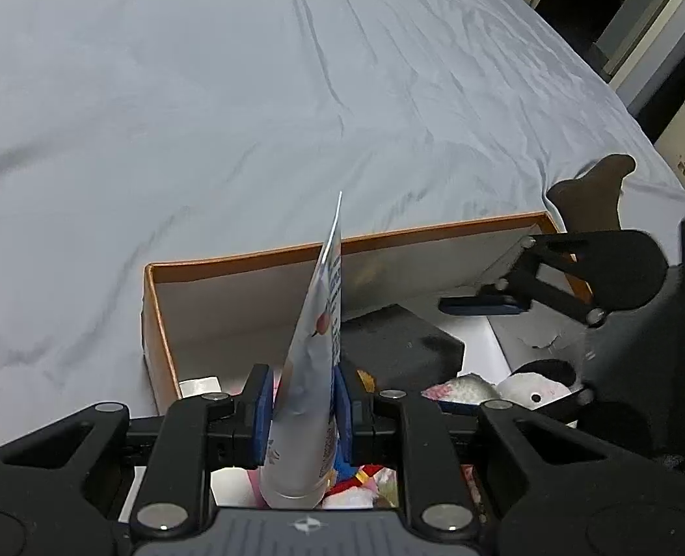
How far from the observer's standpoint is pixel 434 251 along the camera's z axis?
1.040ft

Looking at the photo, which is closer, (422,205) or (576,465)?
(576,465)

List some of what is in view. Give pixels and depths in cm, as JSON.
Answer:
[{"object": "grey bedsheet", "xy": [108, 84], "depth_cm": 41.5}, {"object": "white squeeze tube", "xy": [314, 378], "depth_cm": 12.7}]

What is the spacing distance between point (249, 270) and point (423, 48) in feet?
1.97

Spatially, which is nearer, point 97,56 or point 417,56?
point 97,56

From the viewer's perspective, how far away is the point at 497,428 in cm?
8.6

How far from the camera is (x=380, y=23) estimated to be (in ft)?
2.28

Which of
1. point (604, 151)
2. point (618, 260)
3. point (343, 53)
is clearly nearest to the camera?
point (618, 260)

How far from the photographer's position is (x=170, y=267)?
220 millimetres

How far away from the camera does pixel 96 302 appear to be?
30.4cm

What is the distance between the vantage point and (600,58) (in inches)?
98.37

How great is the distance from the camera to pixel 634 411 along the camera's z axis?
20.1cm

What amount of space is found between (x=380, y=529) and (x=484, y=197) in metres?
0.51

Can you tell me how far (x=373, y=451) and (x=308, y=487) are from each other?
0.05 m

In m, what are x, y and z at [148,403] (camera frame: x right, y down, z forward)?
(-0.121, 0.081, 0.283)

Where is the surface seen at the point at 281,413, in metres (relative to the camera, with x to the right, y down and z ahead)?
(-0.017, 0.038, 0.132)

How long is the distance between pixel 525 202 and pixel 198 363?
433mm

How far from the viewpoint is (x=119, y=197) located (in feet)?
1.16
